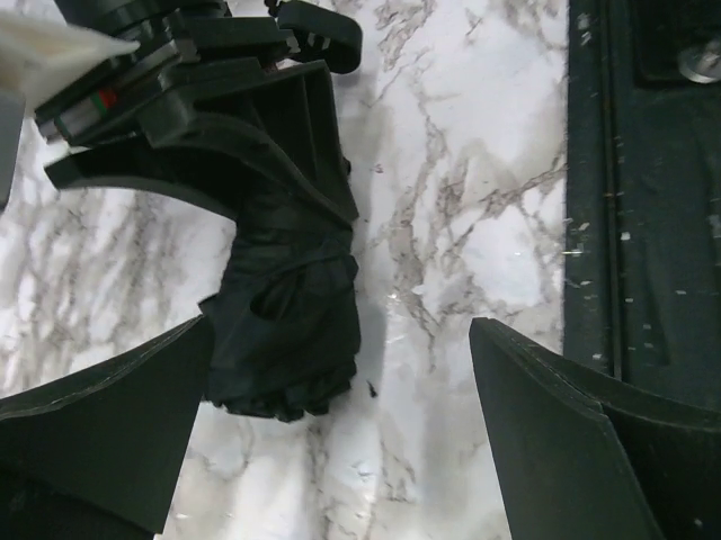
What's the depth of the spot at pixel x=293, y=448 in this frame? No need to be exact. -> The spot at pixel x=293, y=448 sits about 22 centimetres away.
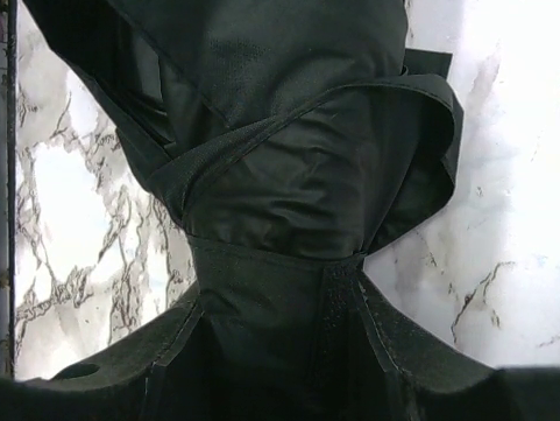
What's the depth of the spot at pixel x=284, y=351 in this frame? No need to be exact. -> The spot at pixel x=284, y=351 sits about 10 centimetres away.
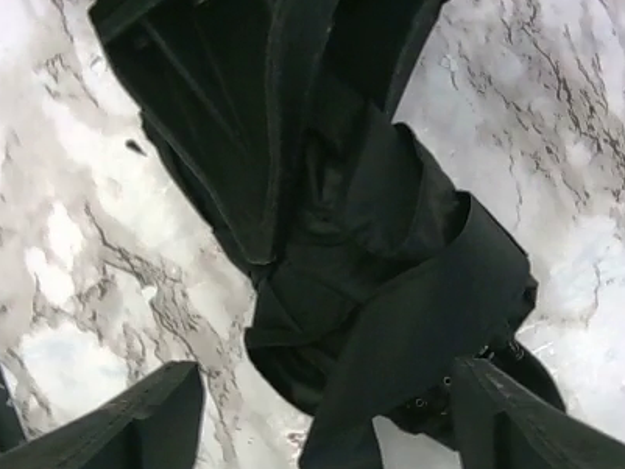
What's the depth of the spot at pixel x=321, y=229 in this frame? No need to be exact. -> The spot at pixel x=321, y=229 sits about 18 centimetres away.
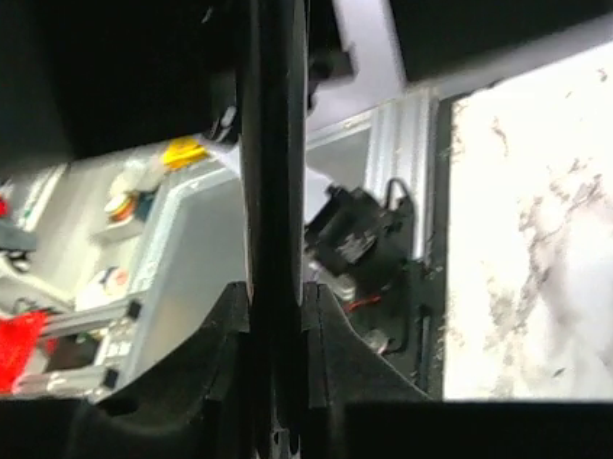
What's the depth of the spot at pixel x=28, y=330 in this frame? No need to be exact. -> The spot at pixel x=28, y=330 sits about 106 centimetres away.
